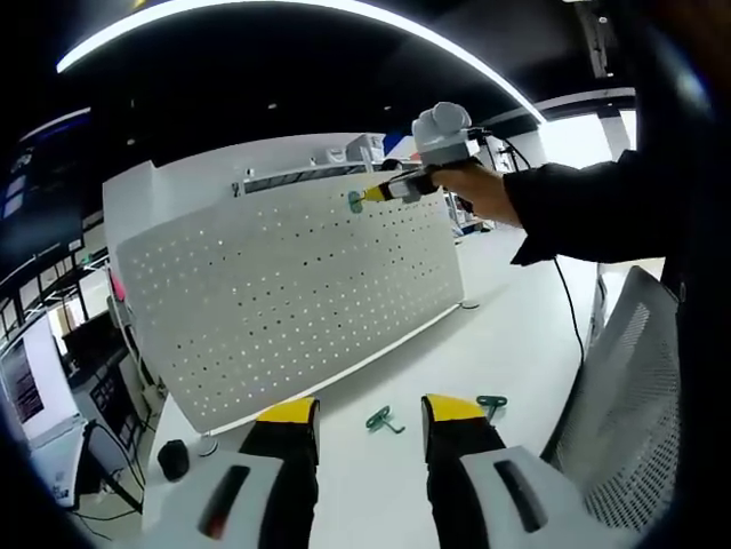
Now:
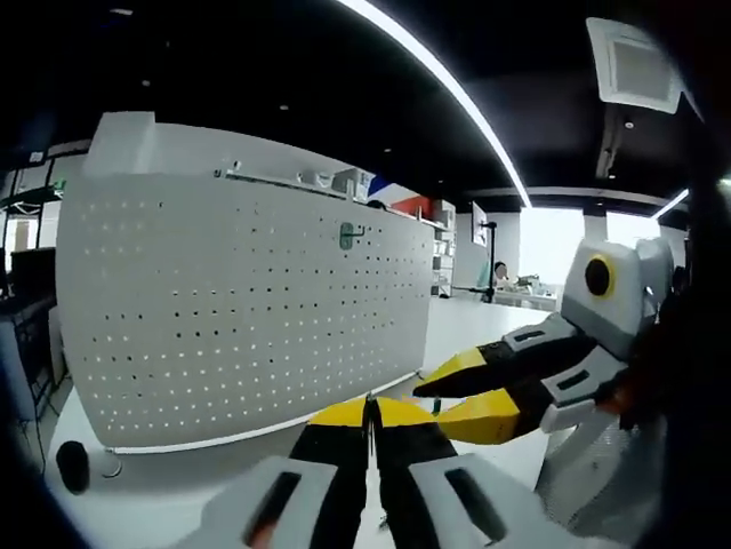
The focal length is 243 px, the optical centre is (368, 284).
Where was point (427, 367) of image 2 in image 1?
[470, 297]
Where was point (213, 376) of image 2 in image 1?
[279, 343]
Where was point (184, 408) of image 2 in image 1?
[262, 377]
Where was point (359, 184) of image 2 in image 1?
[372, 148]
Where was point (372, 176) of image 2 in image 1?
[383, 136]
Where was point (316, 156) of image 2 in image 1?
[321, 135]
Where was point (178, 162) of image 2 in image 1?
[194, 191]
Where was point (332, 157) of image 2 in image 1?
[336, 131]
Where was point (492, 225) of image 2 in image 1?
[510, 150]
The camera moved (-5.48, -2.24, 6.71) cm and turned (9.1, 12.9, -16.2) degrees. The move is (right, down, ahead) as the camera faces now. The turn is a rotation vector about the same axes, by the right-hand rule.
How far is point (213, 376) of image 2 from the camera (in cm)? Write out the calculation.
In image 1: (279, 343)
Lens distortion: too large to triangulate
Depth: about 25.4 cm
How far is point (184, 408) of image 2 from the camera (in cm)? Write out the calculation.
In image 1: (262, 377)
Lens distortion: too large to triangulate
Depth: about 22.1 cm
